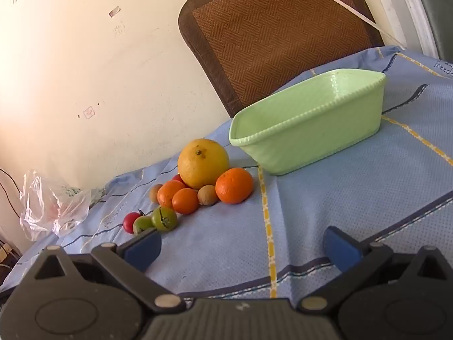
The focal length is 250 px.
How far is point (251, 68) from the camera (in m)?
0.474
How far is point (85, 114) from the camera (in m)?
0.547
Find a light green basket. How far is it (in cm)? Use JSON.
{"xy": [326, 113], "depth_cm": 20.1}
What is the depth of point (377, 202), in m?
0.153
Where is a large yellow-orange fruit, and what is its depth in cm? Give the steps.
Location: (203, 159)
Endpoints: (185, 183), (218, 143)
Apparent span = √((218 - 185)² + (183 - 143)²) = 52 px
Actual span ≈ 6.1 cm
Distance = focal length · actual span / apparent span = 250 · 6.1 / 52 = 29.3 cm
